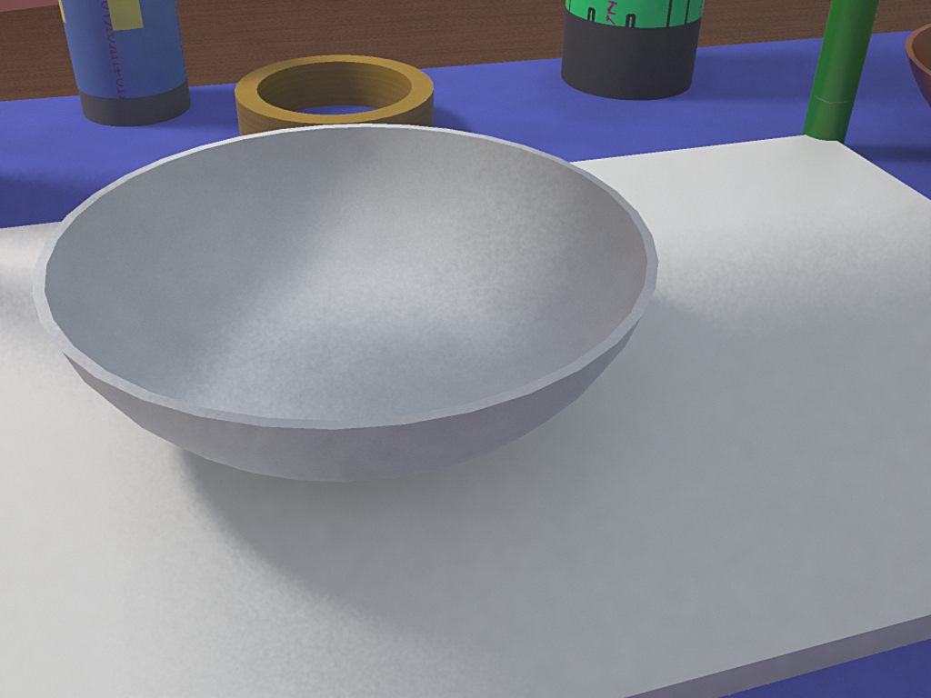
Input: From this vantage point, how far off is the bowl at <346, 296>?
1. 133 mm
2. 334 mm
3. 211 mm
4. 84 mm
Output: 2
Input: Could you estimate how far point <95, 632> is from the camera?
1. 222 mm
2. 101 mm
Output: 1
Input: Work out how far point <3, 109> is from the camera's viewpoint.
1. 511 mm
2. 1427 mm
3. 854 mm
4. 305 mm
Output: 1
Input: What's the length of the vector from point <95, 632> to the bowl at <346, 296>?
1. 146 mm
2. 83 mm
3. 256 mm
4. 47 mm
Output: 1
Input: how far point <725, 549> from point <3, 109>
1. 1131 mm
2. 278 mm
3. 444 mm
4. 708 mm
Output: 3
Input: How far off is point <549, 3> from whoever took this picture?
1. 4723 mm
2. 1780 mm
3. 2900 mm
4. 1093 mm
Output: 3
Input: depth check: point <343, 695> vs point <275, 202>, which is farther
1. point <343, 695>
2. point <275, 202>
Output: 2
